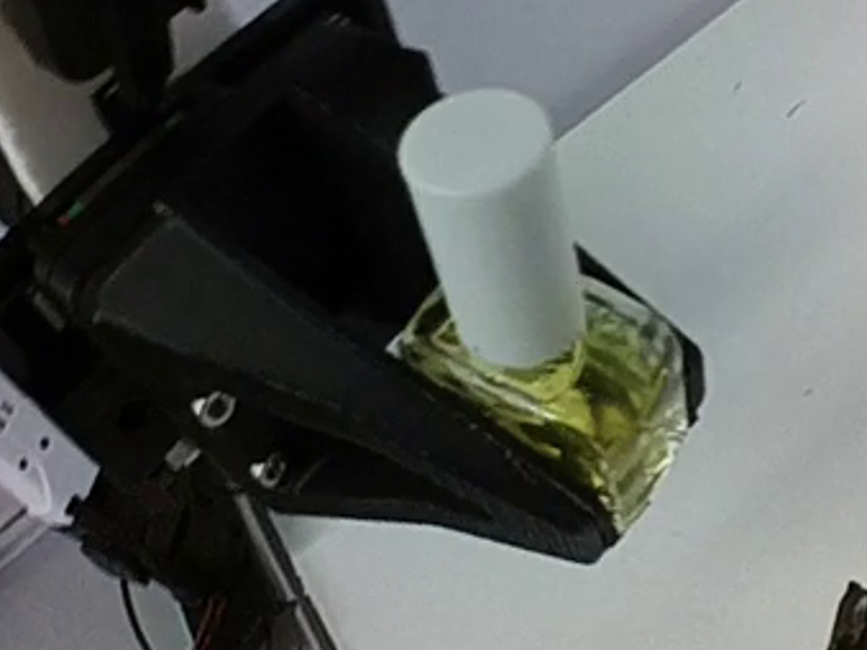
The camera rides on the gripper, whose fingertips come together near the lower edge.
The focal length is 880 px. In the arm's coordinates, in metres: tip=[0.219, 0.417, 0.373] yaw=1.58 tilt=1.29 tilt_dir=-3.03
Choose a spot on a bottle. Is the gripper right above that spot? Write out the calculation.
Bottle: at (566, 387)
Where the gripper would land: below the image
Error right in the image ≈ 0.003 m
Error up in the image ≈ 0.028 m
Image right, in the arm's axes = (cos(yaw), sin(yaw)) = (cos(1.58), sin(1.58)) = (-0.009, 1.000)
Image up, in the arm's axes = (-sin(yaw), cos(yaw)) = (-1.000, -0.009)
Move = error right * image right + error up * image up = 0.003 * (-0.009, 1.000) + 0.028 * (-1.000, -0.009) = (-0.028, 0.003) m
Goal = tip + move = (0.219, 0.417) + (-0.028, 0.003) = (0.191, 0.420) m
Distance to move = sqrt((-0.028)^2 + 0.003^2) = 0.028 m
Lined up (within 0.02 m)? 0.028 >= 0.02, so no
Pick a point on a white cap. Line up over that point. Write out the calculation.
White cap: at (492, 216)
Where the gripper would land: below the image
Error right in the image ≈ 0.006 m
Error up in the image ≈ 0.028 m
Image right, in the arm's axes = (cos(yaw), sin(yaw)) = (cos(1.58), sin(1.58)) = (-0.009, 1.000)
Image up, in the arm's axes = (-sin(yaw), cos(yaw)) = (-1.000, -0.009)
Move = error right * image right + error up * image up = 0.006 * (-0.009, 1.000) + 0.028 * (-1.000, -0.009) = (-0.028, 0.006) m
Goal = tip + move = (0.219, 0.417) + (-0.028, 0.006) = (0.191, 0.423) m
Distance to move = sqrt((-0.028)^2 + 0.006^2) = 0.029 m
Lined up before the move (within 0.02 m)? 0.029 >= 0.02, so no
